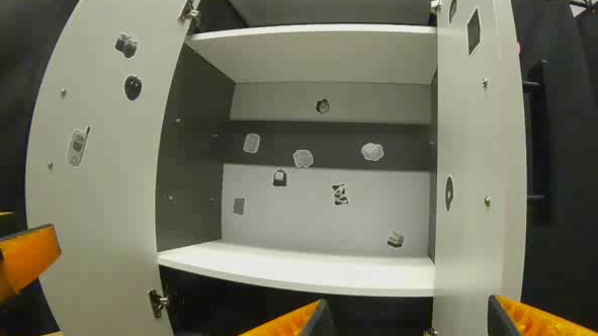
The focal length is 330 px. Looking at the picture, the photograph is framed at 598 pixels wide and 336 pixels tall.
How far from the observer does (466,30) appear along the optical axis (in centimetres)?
26.1

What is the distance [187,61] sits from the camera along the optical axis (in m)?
0.603

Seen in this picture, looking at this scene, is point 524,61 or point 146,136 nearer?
point 146,136

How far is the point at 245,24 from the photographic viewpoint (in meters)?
0.785

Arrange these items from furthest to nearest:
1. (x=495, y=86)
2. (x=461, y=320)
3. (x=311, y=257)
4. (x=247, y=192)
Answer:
(x=247, y=192)
(x=311, y=257)
(x=461, y=320)
(x=495, y=86)

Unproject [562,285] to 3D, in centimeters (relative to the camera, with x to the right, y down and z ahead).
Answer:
(70.2, 41.1, 63.3)

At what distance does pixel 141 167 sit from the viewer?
1.650 ft

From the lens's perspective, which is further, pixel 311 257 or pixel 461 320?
pixel 311 257

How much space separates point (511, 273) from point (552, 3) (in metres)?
1.247

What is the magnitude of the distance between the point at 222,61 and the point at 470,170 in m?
0.617

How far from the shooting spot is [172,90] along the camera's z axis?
57.3cm

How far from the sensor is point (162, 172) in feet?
1.885

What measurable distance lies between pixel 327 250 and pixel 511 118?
633 millimetres

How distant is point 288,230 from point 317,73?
16.87 inches

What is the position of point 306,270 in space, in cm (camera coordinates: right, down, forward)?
(0.3, 19.8, 53.3)

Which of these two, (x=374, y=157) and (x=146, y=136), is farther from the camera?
(x=374, y=157)

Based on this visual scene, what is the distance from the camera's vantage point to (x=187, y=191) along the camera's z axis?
66.8 centimetres

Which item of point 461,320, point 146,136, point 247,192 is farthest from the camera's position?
point 247,192

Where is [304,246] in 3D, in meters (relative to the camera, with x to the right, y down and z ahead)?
(0.004, 0.212, 0.760)

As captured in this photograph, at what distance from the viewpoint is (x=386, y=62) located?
25.14 inches

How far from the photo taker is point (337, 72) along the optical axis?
72.9cm

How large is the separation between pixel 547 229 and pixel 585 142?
1.090 ft

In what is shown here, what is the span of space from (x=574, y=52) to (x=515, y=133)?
1020 mm
